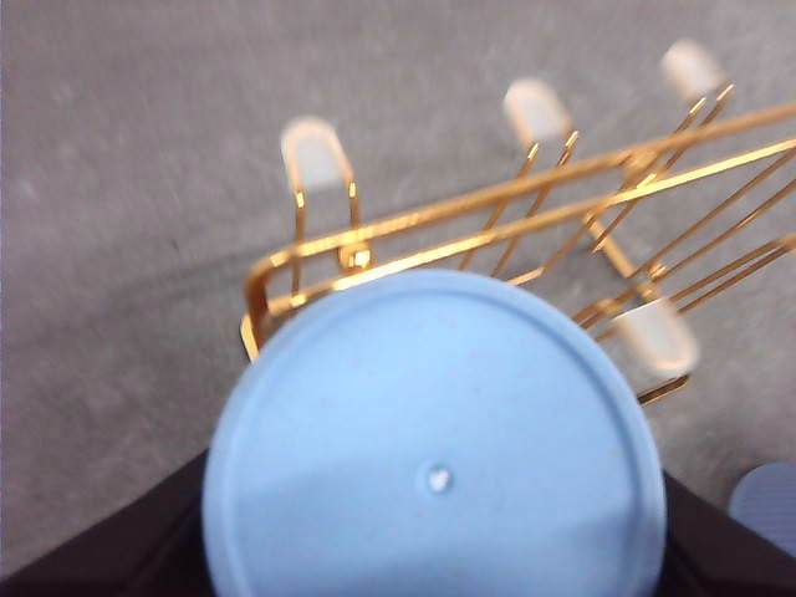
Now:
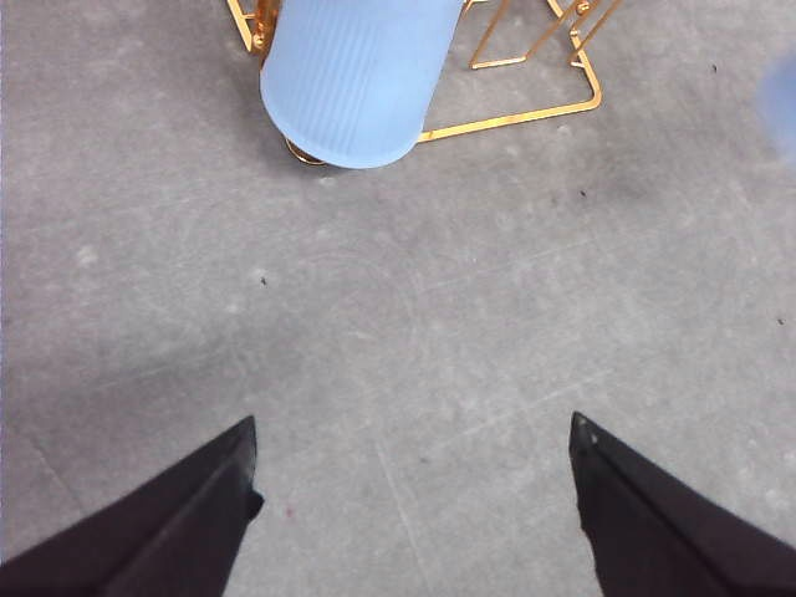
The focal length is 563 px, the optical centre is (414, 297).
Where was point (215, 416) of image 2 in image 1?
out of view
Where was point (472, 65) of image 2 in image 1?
hidden
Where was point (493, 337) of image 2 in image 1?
out of view
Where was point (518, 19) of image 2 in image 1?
[577, 284]
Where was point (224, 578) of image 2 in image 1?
on the gripper
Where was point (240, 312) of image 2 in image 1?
out of view
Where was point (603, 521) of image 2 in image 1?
on the gripper
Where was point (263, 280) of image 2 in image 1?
out of view
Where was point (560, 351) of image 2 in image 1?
out of view
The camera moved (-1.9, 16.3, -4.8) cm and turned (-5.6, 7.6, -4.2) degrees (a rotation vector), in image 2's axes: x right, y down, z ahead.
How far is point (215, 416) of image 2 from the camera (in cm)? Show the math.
In image 1: out of view, so can't triangulate
Depth by eye ~ 26.1 cm
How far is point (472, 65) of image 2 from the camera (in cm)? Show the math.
In image 1: hidden, so can't triangulate
Depth by eye ~ 37.5 cm
